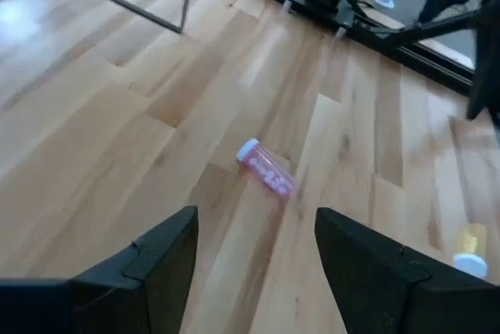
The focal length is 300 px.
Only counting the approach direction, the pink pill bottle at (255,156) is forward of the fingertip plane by 0.190 m.
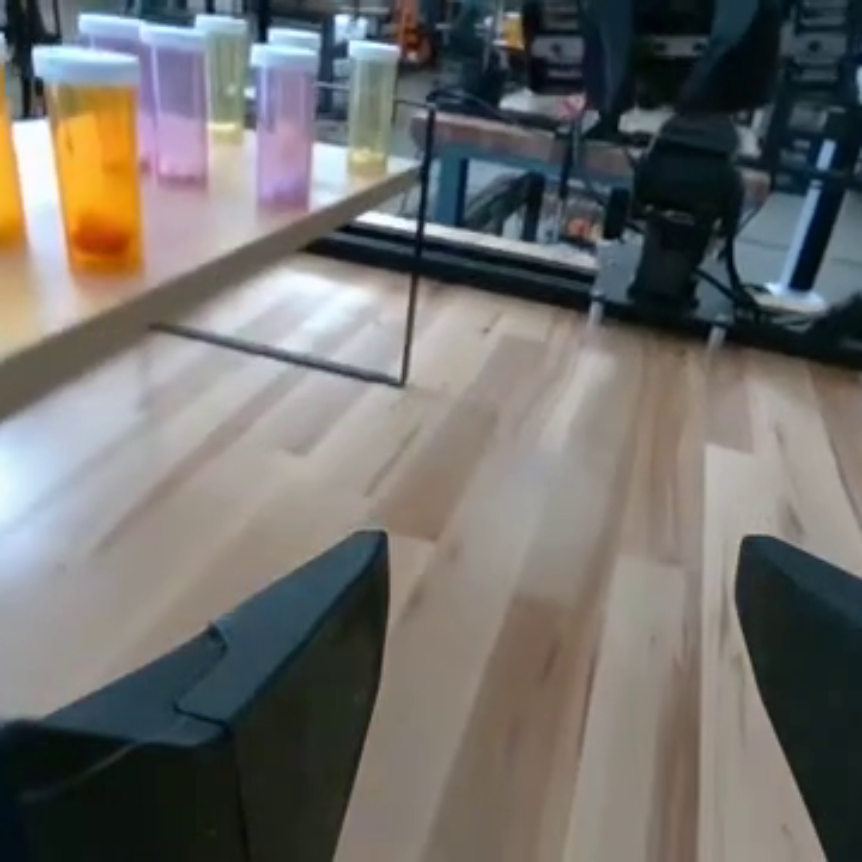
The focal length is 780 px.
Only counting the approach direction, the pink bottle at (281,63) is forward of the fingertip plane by 0.238 m.
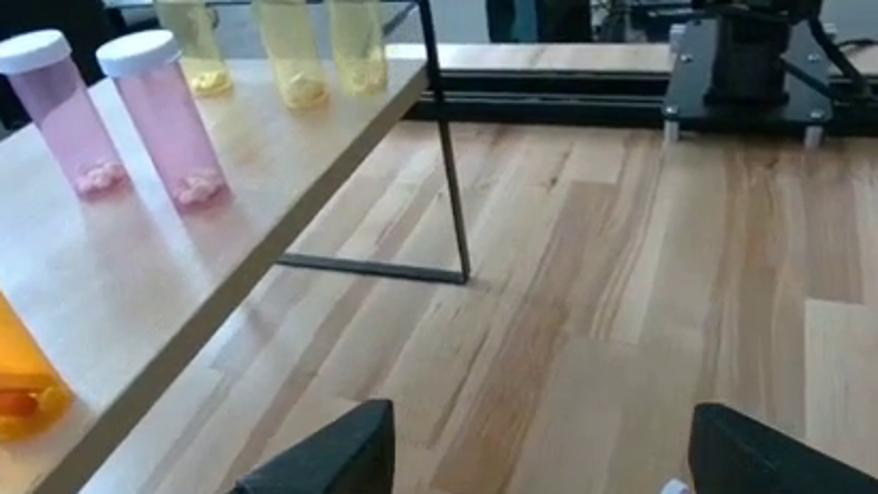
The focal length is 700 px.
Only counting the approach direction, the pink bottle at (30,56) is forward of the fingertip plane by 0.174 m.
